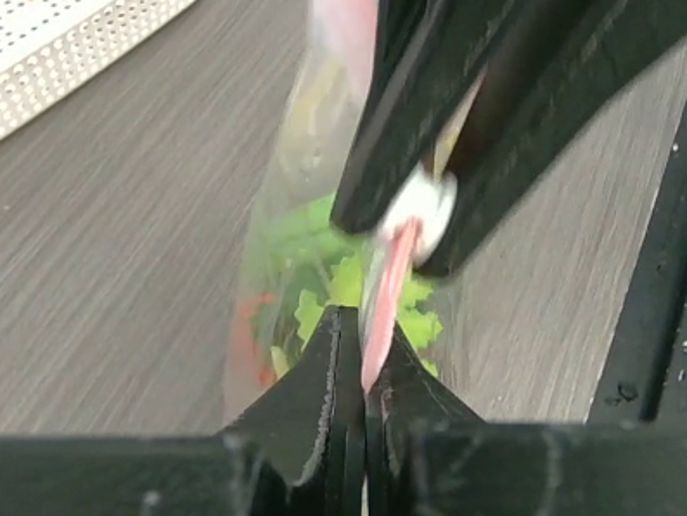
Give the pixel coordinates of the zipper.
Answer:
(381, 298)

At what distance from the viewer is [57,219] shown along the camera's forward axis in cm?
50.3

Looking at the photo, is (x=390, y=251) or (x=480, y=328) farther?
(x=480, y=328)

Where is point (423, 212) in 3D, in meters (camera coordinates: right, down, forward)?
(0.013, -0.007, 0.107)

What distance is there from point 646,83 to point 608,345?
0.268 m

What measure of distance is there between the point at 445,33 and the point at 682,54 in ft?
2.079

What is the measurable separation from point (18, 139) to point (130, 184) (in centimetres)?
10.0

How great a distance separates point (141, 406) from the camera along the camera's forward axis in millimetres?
438

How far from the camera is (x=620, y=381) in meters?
0.462

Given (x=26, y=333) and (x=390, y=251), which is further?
(x=26, y=333)

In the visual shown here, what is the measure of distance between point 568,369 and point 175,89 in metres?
0.380

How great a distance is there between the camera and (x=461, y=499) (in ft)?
0.108

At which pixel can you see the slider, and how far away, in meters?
(419, 206), 0.107 meters

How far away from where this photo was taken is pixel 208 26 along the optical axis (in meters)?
0.606

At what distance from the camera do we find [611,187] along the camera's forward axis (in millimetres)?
539

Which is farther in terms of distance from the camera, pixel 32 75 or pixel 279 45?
pixel 279 45

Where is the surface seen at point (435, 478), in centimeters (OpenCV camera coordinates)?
(0.5, 1.1, 3.5)

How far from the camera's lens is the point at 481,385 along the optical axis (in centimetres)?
45.4

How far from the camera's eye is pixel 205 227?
0.504m
